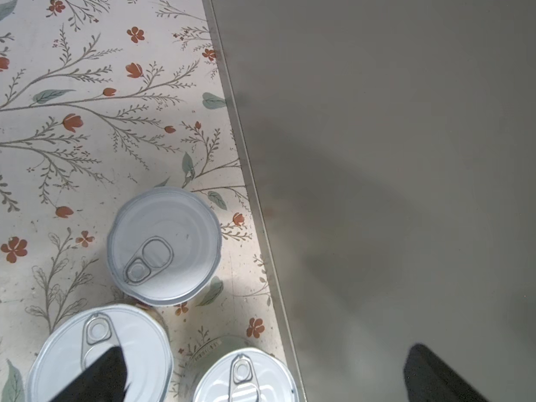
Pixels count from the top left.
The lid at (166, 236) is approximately 7.2 cm in width.
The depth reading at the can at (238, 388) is 19.0 cm.
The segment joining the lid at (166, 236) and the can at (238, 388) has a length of 10.5 cm.
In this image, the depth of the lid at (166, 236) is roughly 19.9 cm.
